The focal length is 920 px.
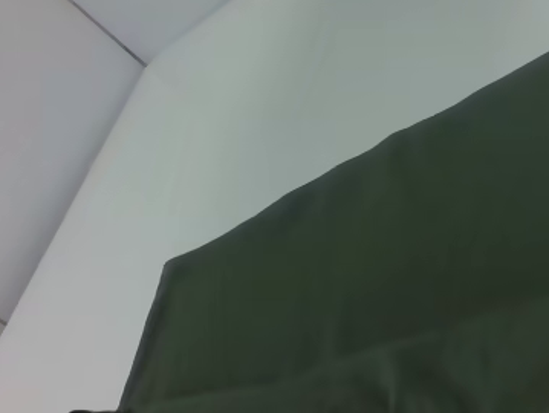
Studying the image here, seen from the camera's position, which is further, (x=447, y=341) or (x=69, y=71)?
(x=69, y=71)

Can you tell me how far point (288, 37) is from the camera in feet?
2.852

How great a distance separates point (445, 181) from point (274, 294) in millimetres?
139

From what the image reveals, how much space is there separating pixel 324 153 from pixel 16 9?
575mm

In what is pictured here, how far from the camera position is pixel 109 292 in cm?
81.3

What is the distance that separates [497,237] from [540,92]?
10.0 centimetres

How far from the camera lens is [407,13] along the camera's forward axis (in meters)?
0.702

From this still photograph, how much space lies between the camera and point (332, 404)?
18.64 inches

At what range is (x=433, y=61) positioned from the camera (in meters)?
0.622

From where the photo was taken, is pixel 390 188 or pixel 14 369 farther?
pixel 14 369

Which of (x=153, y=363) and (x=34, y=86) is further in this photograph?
(x=34, y=86)

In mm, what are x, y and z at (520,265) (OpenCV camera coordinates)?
(115, 28, 428)

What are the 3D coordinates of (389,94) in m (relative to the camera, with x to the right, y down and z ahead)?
(0.080, -0.079, 0.642)

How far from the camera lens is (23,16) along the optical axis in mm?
1096

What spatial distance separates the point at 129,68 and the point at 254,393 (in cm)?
71.9

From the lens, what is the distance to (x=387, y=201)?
555 mm

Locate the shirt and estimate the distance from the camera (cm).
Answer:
[536, 286], 41.1 cm

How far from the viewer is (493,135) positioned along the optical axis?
51.2 centimetres
